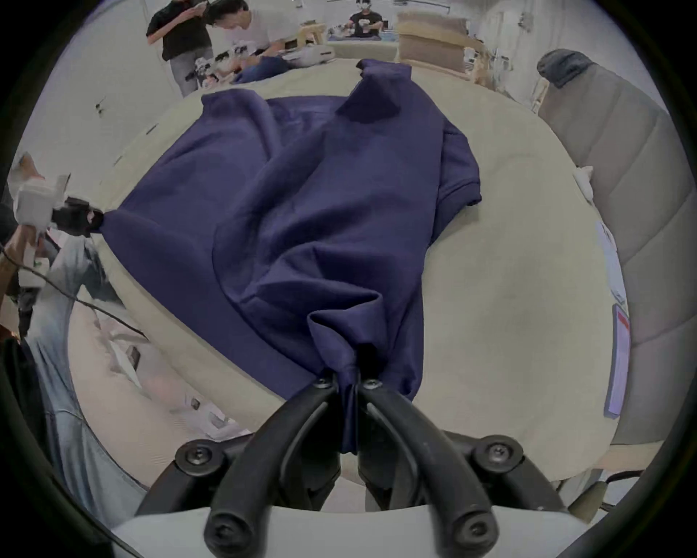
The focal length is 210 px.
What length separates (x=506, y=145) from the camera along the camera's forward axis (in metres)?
0.241
